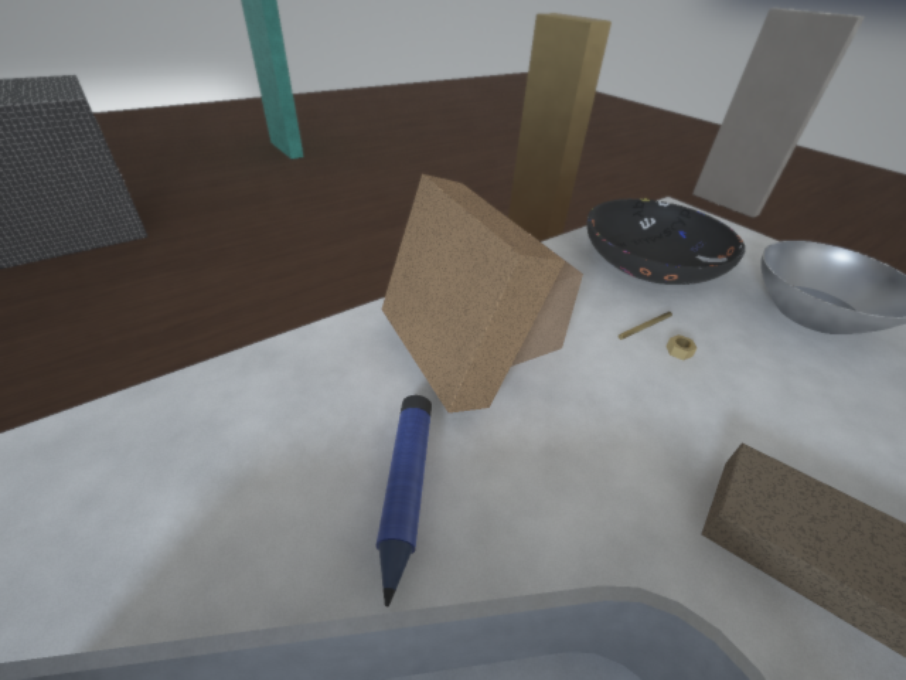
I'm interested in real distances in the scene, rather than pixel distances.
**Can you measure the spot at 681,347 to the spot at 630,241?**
about 16.7 cm

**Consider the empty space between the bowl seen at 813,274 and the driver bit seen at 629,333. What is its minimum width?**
about 7.7 cm

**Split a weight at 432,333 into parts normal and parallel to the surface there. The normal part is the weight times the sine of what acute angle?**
about 19 degrees

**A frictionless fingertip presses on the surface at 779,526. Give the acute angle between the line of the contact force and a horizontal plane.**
about 90 degrees

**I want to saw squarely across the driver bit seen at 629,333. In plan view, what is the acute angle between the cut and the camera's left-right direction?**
about 55 degrees

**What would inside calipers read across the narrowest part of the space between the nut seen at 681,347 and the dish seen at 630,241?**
about 6.2 cm

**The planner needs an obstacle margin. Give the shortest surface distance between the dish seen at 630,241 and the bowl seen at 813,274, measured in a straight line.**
about 1.2 cm

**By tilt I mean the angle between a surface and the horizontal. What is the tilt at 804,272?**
about 49 degrees

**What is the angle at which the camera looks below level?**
about 41 degrees

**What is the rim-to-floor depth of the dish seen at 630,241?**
about 2.7 cm

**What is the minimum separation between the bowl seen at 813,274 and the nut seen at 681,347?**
about 8.5 cm

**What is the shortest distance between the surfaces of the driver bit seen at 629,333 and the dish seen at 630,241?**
about 3.1 cm

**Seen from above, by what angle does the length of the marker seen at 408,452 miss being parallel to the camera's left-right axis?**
about 87 degrees

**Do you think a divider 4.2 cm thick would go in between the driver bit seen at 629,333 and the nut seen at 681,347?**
no

